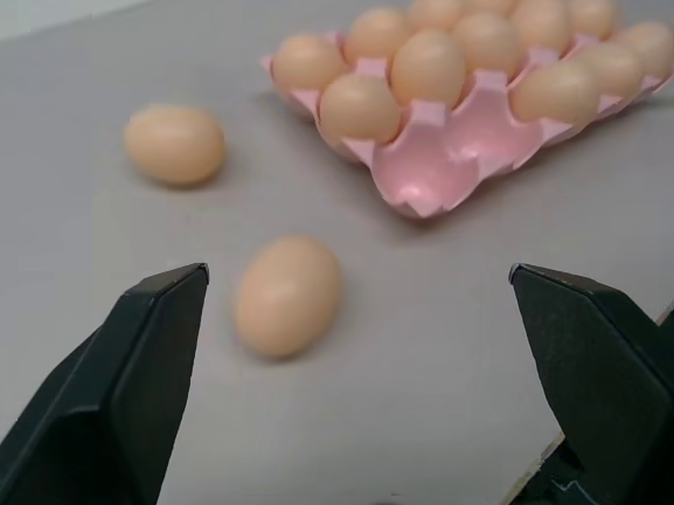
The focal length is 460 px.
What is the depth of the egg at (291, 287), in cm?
17.3
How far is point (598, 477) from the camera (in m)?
0.073
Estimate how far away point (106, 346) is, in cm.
6.6
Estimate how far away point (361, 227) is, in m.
0.221
